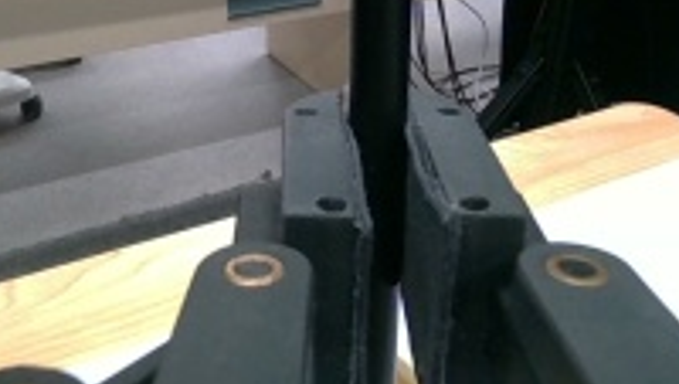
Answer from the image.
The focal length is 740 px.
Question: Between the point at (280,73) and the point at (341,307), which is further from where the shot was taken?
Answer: The point at (280,73)

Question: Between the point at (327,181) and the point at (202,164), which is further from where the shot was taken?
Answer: The point at (202,164)

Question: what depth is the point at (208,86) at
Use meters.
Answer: 1.97m

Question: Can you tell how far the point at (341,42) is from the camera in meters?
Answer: 1.77m

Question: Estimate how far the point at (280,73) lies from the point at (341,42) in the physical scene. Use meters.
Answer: 0.33m

